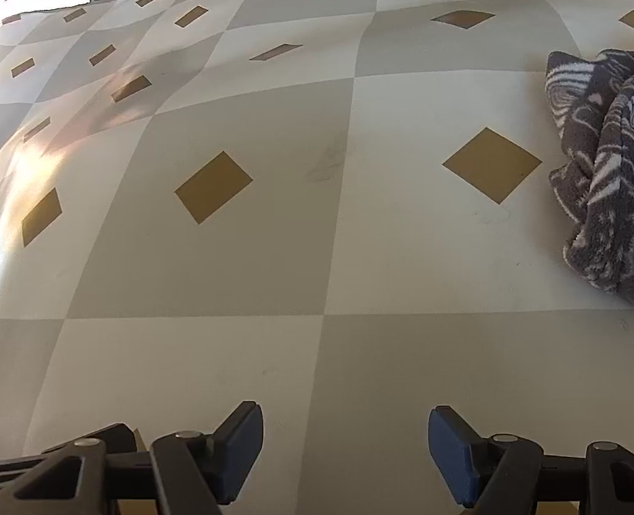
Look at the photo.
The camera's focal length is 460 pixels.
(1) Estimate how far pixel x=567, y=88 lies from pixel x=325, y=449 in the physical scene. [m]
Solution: 0.232 m
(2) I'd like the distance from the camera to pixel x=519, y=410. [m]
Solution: 0.161 m
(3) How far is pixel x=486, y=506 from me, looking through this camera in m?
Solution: 0.063 m
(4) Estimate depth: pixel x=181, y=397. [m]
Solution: 0.203 m
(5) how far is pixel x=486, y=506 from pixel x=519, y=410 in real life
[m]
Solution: 0.112 m
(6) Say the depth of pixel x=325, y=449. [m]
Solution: 0.172 m
